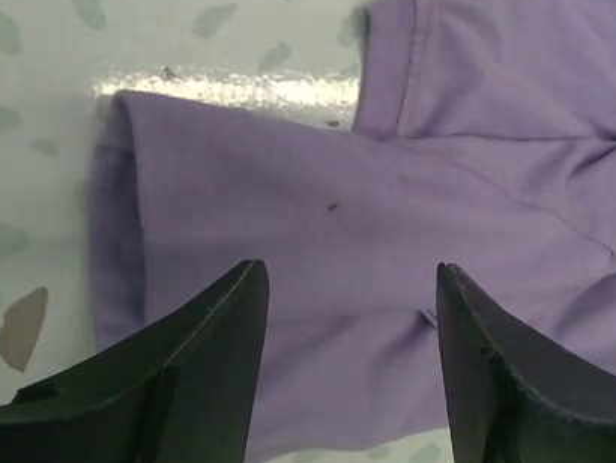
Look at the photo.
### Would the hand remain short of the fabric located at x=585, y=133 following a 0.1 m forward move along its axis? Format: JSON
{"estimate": true}

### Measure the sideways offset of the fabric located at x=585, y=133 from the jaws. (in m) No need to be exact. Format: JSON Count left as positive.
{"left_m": -0.12}

